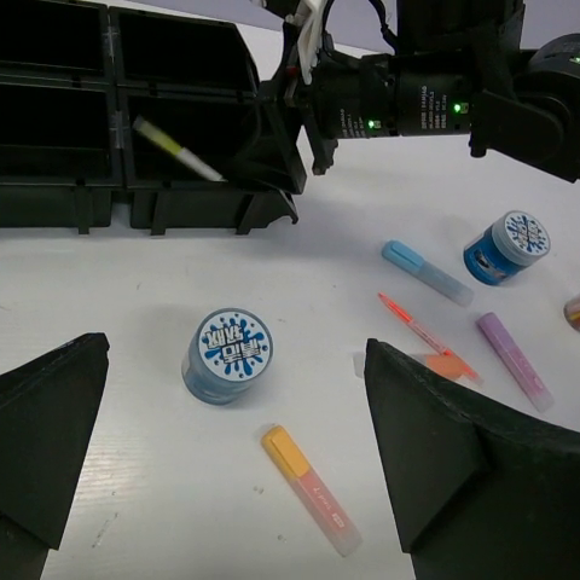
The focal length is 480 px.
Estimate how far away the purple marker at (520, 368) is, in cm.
51.8
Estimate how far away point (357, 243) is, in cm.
55.0
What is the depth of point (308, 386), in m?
0.455
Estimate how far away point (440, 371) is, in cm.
48.5
